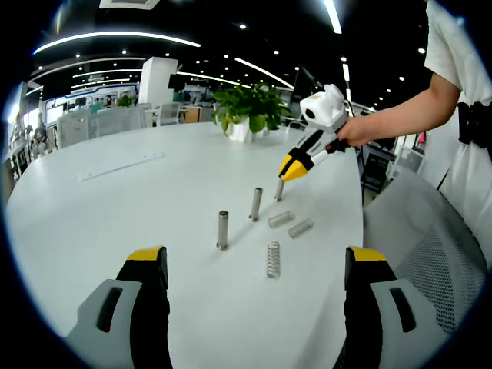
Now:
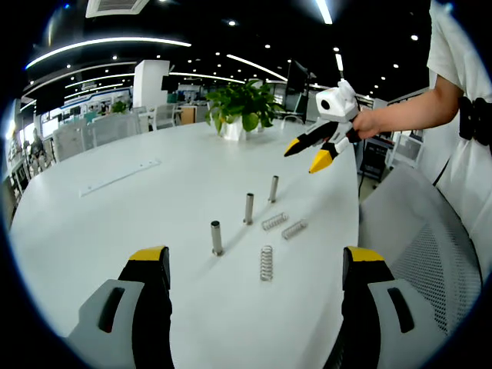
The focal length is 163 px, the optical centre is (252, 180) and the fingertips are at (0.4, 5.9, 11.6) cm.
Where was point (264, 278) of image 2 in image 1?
[270, 275]
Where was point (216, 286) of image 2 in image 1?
[219, 281]
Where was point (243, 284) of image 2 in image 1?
[248, 279]
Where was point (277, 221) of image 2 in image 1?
[284, 218]
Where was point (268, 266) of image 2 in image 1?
[275, 262]
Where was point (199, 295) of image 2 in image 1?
[201, 289]
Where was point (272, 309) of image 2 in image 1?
[278, 307]
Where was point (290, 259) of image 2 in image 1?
[296, 257]
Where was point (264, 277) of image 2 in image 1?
[270, 274]
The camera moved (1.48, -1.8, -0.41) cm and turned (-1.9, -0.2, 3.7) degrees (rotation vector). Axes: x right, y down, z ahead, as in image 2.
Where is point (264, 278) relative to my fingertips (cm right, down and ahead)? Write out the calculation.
In image 1: (270, 275)
Lens distortion: too large to triangulate
Depth ≈ 18.3 cm
Right of the camera ≈ 1.5 cm
Down from the camera ≈ 12.7 cm
Offset = (right, down, depth) - fingertips = (1.5, 12.7, 18.3) - (0.4, 5.9, 11.6) = (1.1, 6.8, 6.7) cm
Would the fingertips close on that exact spot? no
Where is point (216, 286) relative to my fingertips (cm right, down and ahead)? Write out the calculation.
In image 1: (219, 281)
Lens distortion: too large to triangulate
Depth ≈ 16.6 cm
Right of the camera ≈ -4.5 cm
Down from the camera ≈ 13.0 cm
Offset = (right, down, depth) - fingertips = (-4.5, 13.0, 16.6) - (0.4, 5.9, 11.6) = (-4.9, 7.1, 5.0) cm
Would the fingertips close on that exact spot? no
